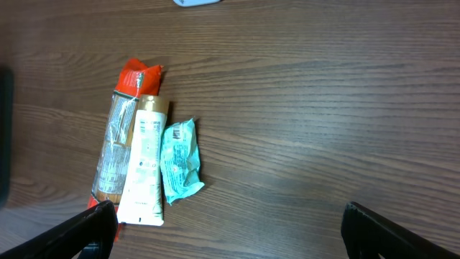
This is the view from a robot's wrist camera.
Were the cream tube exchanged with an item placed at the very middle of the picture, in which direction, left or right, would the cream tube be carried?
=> Right
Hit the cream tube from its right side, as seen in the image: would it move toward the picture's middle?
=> No
